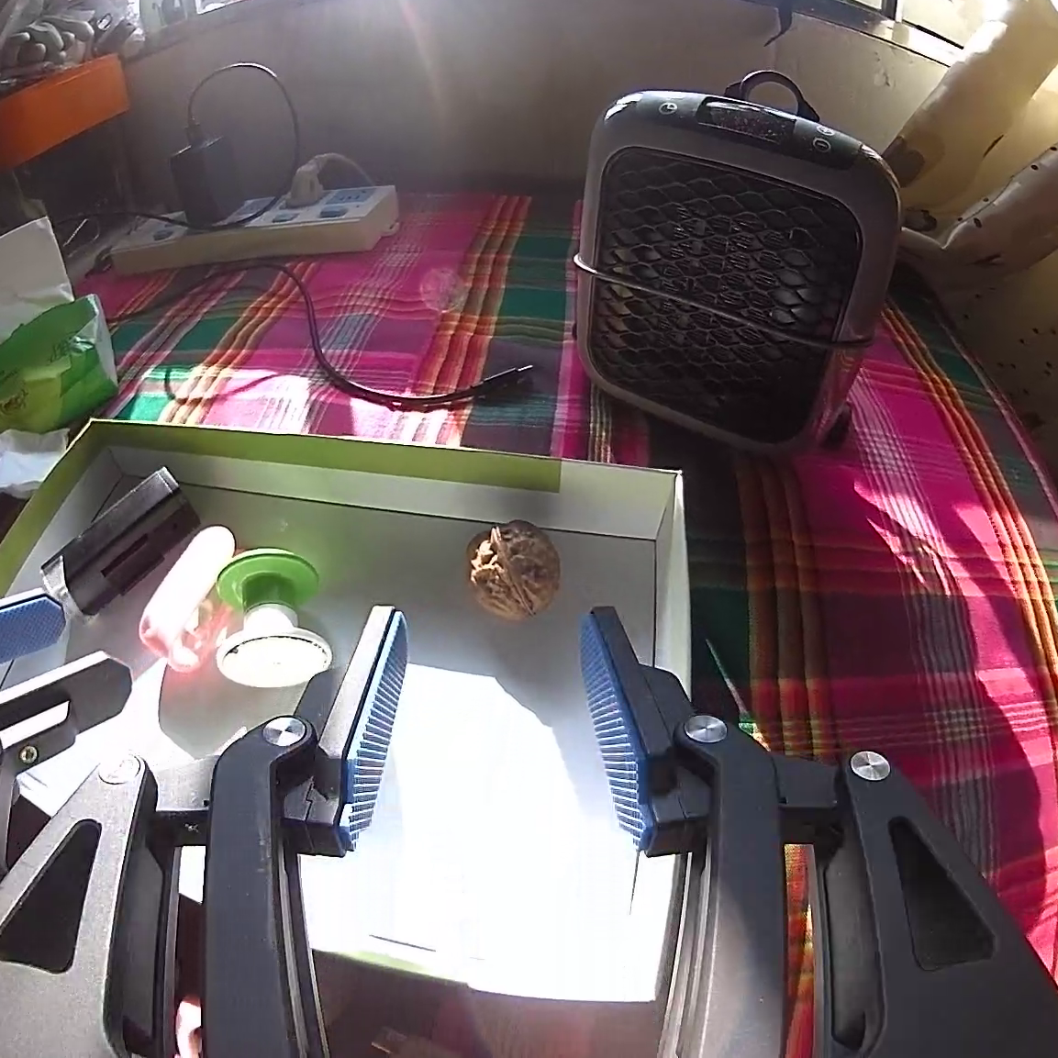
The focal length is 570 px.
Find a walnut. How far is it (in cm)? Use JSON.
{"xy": [515, 559], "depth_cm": 16.3}
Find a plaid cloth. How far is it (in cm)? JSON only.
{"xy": [896, 592], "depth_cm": 17.0}
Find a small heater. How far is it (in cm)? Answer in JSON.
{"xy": [739, 231], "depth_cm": 15.9}
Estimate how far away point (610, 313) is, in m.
0.207
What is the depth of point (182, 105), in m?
0.447
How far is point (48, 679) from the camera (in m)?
0.098
